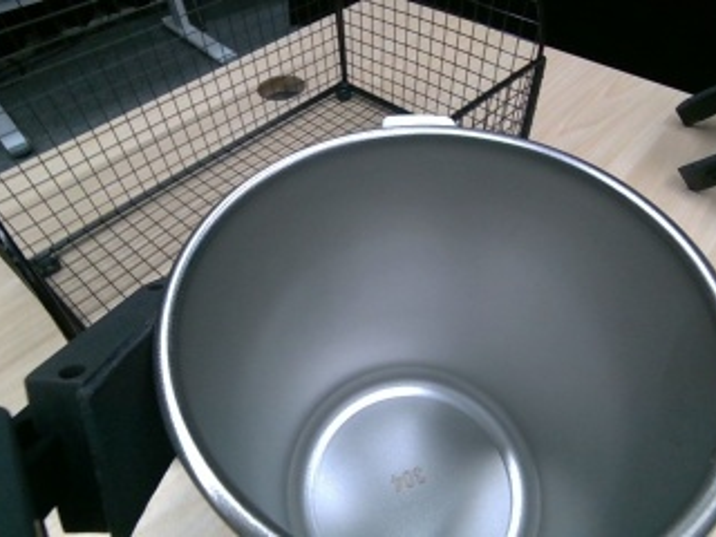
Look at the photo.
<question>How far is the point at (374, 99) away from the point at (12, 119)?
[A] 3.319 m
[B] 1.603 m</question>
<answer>B</answer>
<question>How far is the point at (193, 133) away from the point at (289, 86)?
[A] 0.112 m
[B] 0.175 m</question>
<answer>A</answer>
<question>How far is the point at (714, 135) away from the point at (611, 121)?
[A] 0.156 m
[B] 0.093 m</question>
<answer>B</answer>
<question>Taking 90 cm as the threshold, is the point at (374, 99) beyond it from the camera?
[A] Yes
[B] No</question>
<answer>B</answer>
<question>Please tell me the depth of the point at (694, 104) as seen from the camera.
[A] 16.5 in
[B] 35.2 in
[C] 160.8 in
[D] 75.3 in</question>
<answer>A</answer>
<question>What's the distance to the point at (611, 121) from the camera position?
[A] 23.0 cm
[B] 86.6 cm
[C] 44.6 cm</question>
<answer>C</answer>
